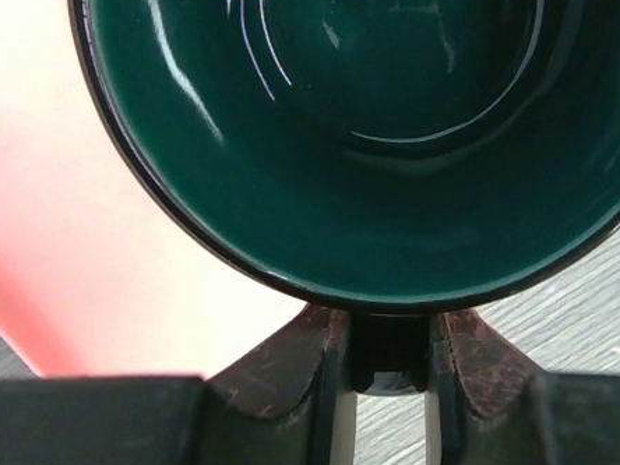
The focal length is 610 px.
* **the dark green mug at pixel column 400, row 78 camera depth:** 15.5 cm
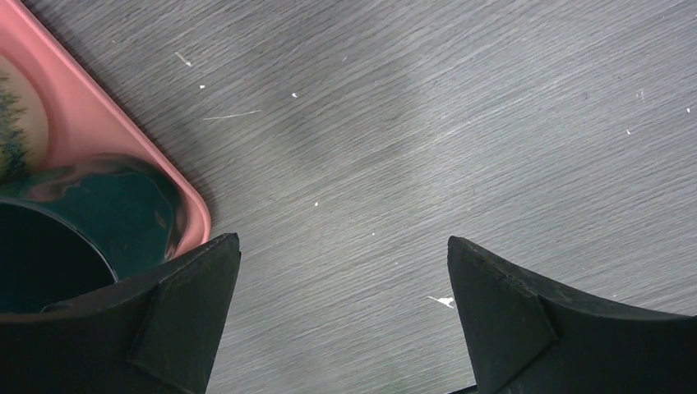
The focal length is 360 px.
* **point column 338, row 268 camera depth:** 26.6 cm
